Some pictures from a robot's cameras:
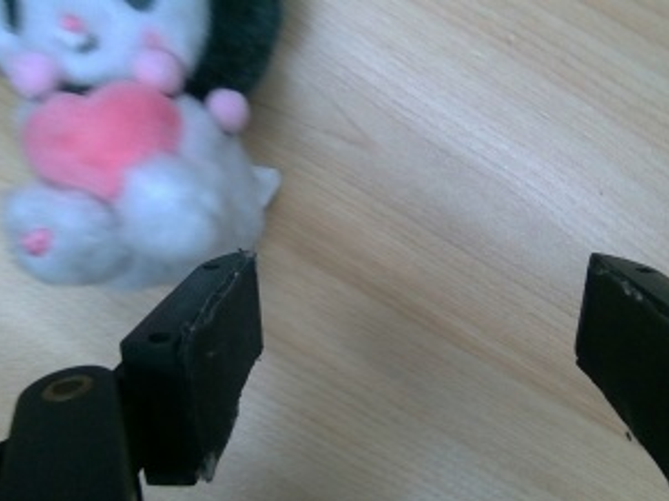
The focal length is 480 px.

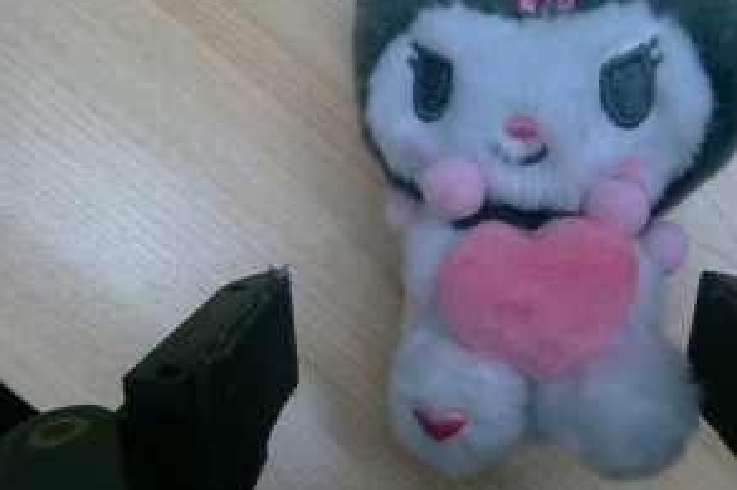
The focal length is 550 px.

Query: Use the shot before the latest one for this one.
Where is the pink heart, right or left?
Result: left
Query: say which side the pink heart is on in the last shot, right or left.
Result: right
